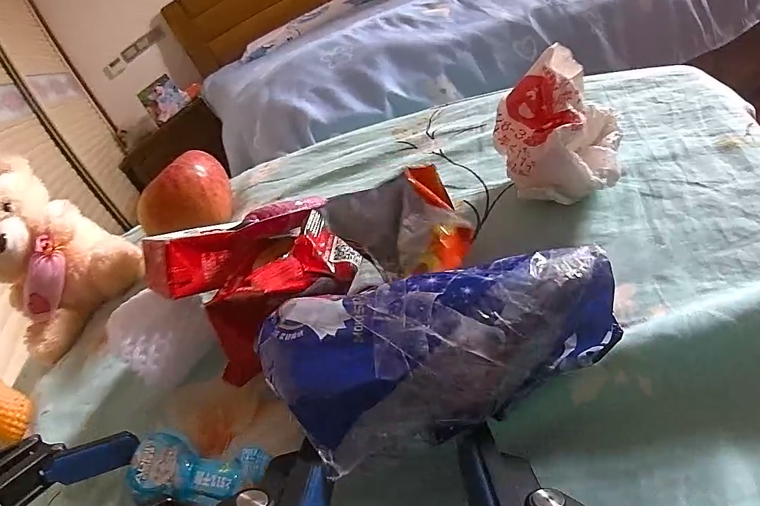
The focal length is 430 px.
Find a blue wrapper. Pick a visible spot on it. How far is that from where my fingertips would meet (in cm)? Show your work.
Where the fingertips would meet: at (398, 427), depth ≈ 12.9 cm
Blue wrapper: at (387, 367), depth ≈ 9.6 cm
Ahead = object depth - fingertip depth = 9.6 - 12.9 = -3.3 cm
Right of the fingertips ≈ -0.3 cm
Down from the fingertips ≈ -2.4 cm
Total distance = √(ahead² + right² + down²) = √((-3.3)² + (-0.3)² + (-2.4)²) = 4.1 cm
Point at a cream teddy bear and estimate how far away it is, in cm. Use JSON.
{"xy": [33, 242], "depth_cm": 31.4}
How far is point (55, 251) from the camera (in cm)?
33.0
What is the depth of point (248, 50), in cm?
173.5
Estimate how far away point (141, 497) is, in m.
0.157
